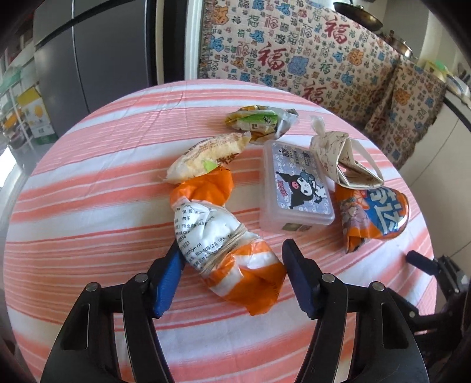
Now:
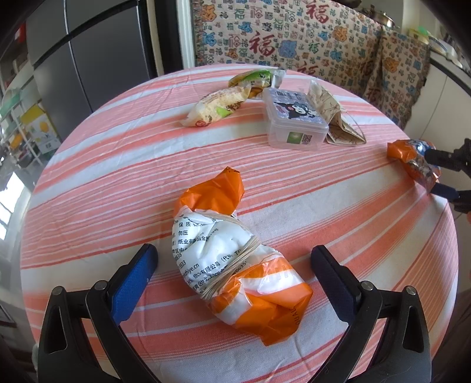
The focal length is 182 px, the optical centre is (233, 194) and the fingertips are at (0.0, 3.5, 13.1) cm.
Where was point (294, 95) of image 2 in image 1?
[302, 156]
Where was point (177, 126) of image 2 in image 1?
[155, 179]
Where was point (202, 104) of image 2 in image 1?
[185, 163]
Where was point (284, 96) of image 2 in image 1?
[290, 159]
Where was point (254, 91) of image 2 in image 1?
[254, 135]
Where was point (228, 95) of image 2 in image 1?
[221, 145]
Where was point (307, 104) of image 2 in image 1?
[315, 174]
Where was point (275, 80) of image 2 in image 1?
[281, 126]
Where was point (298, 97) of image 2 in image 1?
[307, 161]
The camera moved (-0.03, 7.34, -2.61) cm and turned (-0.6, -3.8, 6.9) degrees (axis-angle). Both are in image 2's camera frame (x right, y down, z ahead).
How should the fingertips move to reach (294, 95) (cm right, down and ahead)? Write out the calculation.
Same point in image 1: (302, 156)
Lens distortion: too large to triangulate
Depth by eye: about 18.9 cm
Right of the camera: about 7.4 cm
Down from the camera: about -12.1 cm
Offset = (right, down, depth) - fingertips = (7.4, -12.1, 18.9) - (0.0, 3.5, 13.1) = (7.4, -15.6, 5.8) cm
Is that point where the fingertips would close? no
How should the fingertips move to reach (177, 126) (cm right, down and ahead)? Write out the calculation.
Same point in image 1: (155, 179)
Lens distortion: too large to triangulate
Depth by eye: about 20.0 cm
Right of the camera: about -6.8 cm
Down from the camera: about -8.2 cm
Offset = (right, down, depth) - fingertips = (-6.8, -8.2, 20.0) - (0.0, 3.5, 13.1) = (-6.8, -11.7, 6.9) cm
Is that point where the fingertips would close? no
